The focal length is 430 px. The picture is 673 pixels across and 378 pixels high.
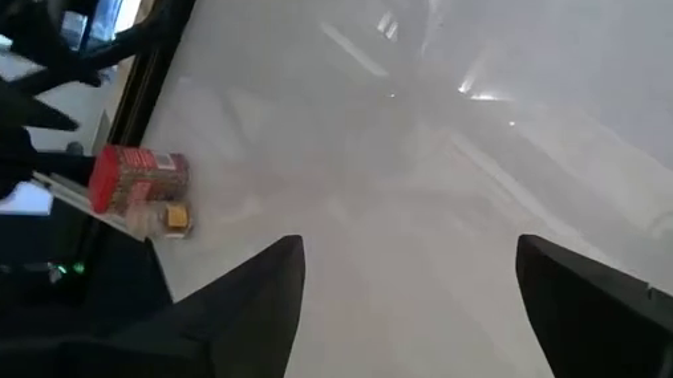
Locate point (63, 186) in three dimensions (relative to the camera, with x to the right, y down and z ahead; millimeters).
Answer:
(-329, -4, 545)

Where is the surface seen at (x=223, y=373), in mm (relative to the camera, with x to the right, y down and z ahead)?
(-16, 27, 64)

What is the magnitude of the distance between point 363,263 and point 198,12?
39.6 centimetres

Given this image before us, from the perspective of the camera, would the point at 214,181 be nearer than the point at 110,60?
Yes

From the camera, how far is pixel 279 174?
0.376 metres

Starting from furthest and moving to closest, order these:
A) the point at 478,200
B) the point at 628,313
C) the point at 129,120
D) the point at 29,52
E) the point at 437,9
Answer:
the point at 129,120
the point at 29,52
the point at 437,9
the point at 478,200
the point at 628,313

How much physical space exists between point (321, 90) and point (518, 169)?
0.176m

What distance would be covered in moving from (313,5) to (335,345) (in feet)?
0.889

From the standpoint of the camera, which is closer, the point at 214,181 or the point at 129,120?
the point at 214,181

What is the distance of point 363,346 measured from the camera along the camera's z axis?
29.1 centimetres

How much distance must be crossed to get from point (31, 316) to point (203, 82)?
18.87 inches

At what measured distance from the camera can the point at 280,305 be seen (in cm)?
8.8

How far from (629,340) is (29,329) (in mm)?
810

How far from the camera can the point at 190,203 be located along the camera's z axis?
496mm

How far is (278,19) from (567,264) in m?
0.372

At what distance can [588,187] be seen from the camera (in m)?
0.194

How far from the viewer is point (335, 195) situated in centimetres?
32.2

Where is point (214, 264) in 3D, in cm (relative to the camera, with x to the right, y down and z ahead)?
(-12.2, 7.6, 44.5)

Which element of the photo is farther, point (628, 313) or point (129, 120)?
point (129, 120)

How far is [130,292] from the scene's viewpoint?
0.606 metres

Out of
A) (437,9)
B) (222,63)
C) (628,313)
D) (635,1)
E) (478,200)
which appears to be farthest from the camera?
(222,63)

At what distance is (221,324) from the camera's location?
0.212 feet

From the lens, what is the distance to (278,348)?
0.287 feet
